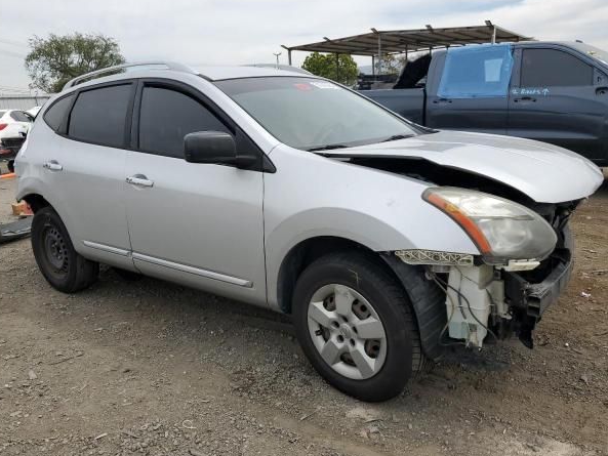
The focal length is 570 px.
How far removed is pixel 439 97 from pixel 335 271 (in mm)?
5662

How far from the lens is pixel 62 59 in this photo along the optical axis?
50.9 meters

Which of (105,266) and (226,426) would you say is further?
(105,266)

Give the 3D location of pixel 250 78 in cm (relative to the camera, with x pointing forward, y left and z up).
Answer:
(370, 35, 98)

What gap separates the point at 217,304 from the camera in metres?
4.29

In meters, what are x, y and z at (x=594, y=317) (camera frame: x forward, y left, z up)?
(3.75, -1.91, -0.59)

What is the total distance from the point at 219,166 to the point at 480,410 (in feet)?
6.21

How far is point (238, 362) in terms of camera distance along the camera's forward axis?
3.41 metres

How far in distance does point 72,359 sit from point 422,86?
20.9 feet

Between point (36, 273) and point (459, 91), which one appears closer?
point (36, 273)

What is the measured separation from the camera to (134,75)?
3.94m

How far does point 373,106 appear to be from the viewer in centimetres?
416

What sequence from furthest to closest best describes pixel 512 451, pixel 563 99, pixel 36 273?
pixel 563 99
pixel 36 273
pixel 512 451

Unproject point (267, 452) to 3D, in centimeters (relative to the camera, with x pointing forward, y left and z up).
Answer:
(255, 17, -102)

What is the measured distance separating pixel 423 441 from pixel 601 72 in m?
5.81

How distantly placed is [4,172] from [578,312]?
1432 centimetres

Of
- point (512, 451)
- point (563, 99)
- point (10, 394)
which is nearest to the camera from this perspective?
point (512, 451)

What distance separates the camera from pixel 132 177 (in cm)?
368

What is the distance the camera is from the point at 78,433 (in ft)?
9.02

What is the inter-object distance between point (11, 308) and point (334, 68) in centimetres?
2717

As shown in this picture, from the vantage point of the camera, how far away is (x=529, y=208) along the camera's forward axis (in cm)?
266

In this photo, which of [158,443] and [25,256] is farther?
[25,256]

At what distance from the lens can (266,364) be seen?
3.37m
